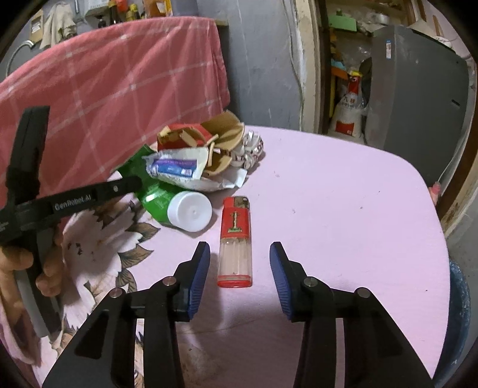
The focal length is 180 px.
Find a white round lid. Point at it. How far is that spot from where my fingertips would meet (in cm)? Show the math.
Where the fingertips would meet: at (238, 249), depth ≈ 12.9 cm
White round lid: at (190, 210), depth ≈ 14.0 cm
Forward = object depth - fingertip depth = 14.0 - 12.9 = 1.1 cm
Right of the fingertips ≈ -3.8 cm
Down from the fingertips ≈ -2.7 cm
Total distance = √(forward² + right² + down²) = √(1.1² + (-3.8)² + (-2.7)²) = 4.8 cm
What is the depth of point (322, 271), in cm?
11.0
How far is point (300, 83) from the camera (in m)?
0.423
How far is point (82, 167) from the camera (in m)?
0.208
